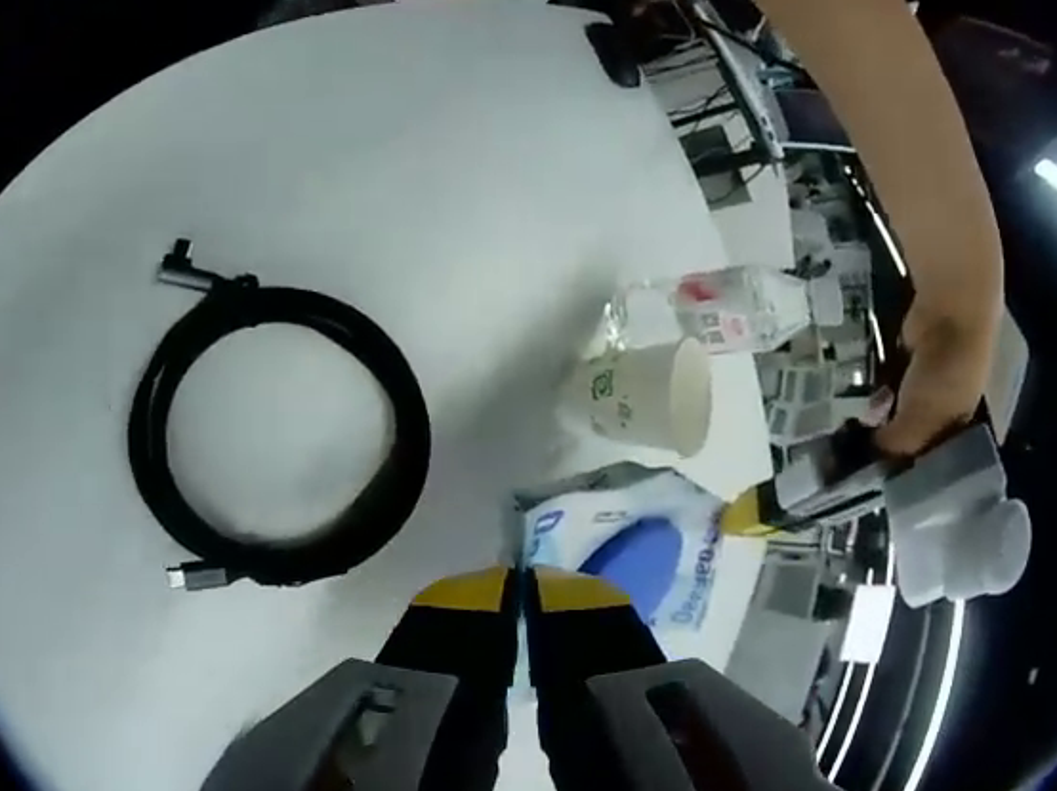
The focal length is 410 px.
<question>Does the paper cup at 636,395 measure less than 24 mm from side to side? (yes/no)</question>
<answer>no</answer>
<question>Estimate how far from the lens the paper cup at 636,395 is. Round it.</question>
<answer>The camera is 9 in from the paper cup at 636,395.</answer>
